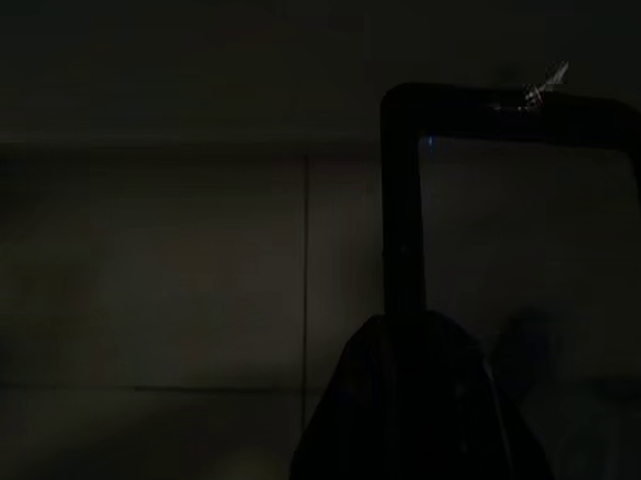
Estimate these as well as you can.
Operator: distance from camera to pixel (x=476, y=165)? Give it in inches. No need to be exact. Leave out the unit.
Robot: 5
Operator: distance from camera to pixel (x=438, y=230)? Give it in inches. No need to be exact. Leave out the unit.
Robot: 5
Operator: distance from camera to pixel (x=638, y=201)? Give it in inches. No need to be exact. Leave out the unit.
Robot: 5
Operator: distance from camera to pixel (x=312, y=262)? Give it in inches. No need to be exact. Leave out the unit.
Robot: 25
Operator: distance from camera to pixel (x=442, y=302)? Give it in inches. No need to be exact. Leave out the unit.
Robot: 5
